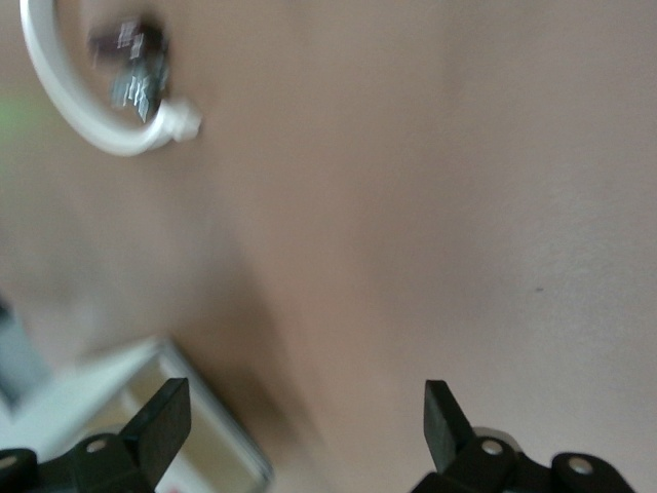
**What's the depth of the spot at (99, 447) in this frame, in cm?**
10.2 centimetres

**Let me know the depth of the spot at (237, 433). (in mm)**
587 millimetres

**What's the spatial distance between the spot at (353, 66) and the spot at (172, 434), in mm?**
241 millimetres

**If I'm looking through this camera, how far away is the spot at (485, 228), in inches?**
11.3 inches

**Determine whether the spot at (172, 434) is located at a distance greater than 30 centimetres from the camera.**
no

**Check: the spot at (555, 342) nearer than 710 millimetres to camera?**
yes

